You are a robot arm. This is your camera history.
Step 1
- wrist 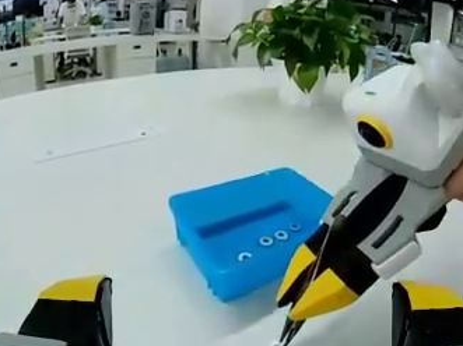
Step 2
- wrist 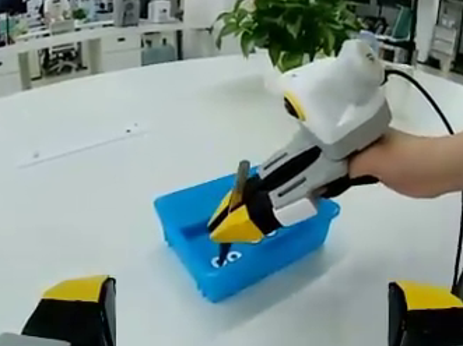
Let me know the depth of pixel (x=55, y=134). 54.4 centimeters
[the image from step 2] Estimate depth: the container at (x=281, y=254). 27.7 centimeters
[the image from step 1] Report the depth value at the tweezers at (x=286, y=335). 20.1 centimeters
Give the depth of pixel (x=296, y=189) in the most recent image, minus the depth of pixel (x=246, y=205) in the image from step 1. -14.1 centimeters
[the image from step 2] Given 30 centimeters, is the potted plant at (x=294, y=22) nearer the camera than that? nope
